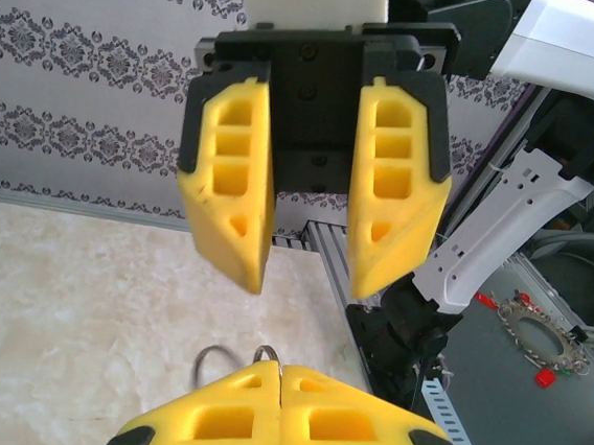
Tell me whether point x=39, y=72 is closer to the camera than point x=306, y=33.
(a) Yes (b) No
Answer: (b) No
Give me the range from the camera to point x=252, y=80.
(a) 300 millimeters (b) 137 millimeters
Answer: (b) 137 millimeters
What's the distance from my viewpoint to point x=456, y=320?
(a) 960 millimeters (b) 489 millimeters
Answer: (b) 489 millimeters
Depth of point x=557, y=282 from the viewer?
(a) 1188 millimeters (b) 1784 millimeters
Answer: (a) 1188 millimeters
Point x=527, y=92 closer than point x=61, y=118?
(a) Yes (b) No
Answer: (b) No
